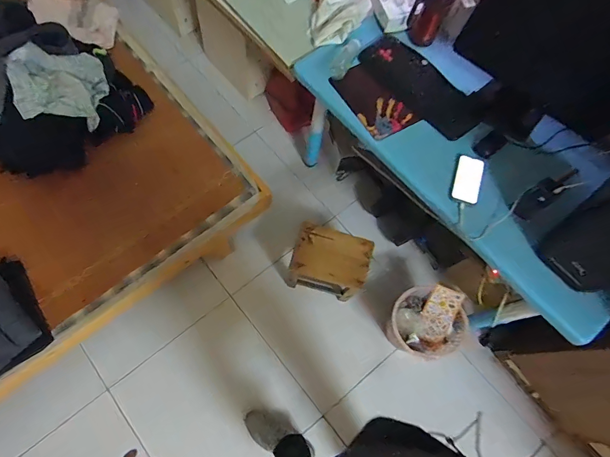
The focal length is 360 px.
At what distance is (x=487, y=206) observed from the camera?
1.10m

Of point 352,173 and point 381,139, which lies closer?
point 381,139

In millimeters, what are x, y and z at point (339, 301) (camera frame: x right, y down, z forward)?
(137, 314, 1526)

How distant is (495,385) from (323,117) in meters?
1.29

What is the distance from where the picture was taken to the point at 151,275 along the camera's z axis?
1460mm

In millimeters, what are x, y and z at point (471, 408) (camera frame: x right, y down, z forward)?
(667, 739, 1497)

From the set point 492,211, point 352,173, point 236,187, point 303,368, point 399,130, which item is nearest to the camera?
point 492,211

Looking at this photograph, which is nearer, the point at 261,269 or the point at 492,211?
the point at 492,211

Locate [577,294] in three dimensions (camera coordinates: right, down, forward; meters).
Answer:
(0.717, 0.180, 1.031)

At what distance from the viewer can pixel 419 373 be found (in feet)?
5.07

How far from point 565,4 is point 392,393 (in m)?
1.43

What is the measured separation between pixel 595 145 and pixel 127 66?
1737 millimetres

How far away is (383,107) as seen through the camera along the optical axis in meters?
1.22

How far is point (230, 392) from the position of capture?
55.86 inches

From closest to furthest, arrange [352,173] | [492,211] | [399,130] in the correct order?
[492,211], [399,130], [352,173]

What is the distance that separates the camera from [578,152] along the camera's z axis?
123.5cm

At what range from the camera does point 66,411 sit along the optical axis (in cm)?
127.9

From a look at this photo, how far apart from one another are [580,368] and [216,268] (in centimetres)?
137.7

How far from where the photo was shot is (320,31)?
4.345 ft

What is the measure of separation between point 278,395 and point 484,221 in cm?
98.6

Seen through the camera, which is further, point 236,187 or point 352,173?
point 352,173

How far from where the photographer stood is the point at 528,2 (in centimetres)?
118.3

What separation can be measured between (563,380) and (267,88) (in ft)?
5.79
